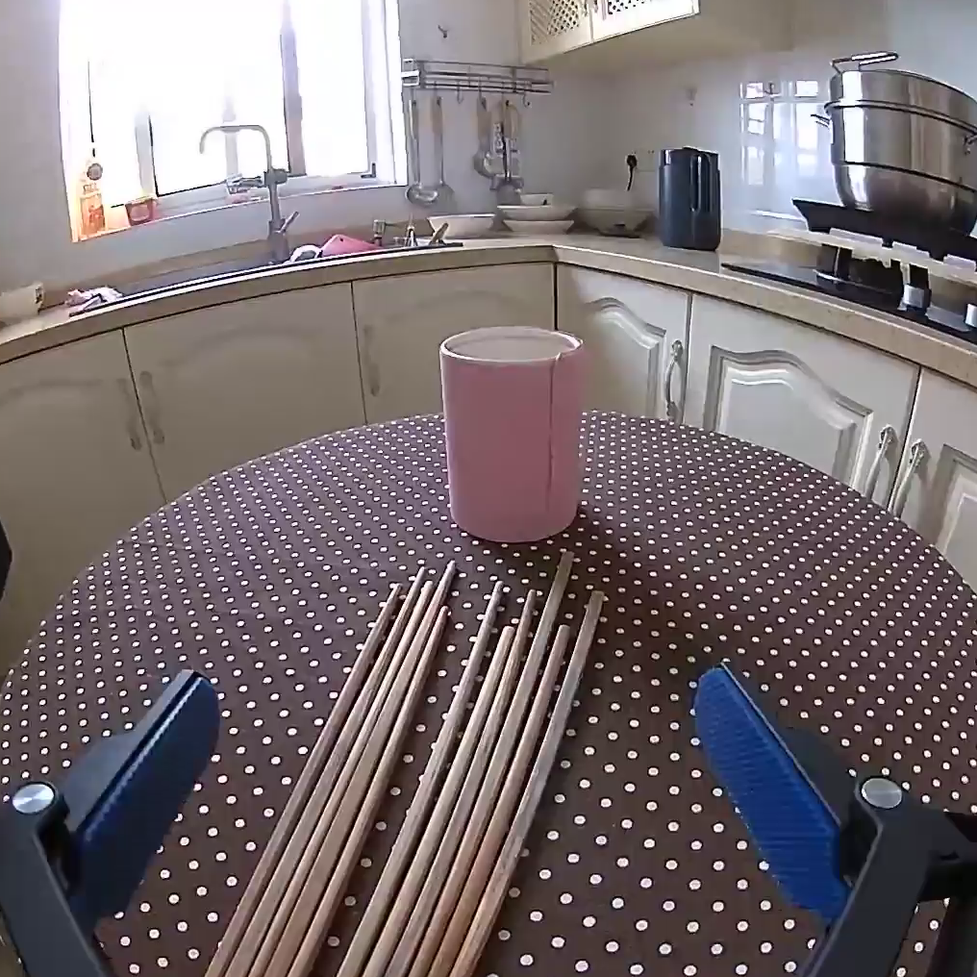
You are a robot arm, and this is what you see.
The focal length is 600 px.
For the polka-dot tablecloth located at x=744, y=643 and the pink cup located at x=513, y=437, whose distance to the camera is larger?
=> The pink cup.
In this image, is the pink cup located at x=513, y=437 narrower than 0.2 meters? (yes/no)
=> Yes.
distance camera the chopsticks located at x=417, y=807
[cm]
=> 19.8 centimeters.
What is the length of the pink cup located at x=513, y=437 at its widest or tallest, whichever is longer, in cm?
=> 14.0 centimeters.
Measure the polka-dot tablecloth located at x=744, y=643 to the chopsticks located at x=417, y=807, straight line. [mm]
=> 177 millimeters.
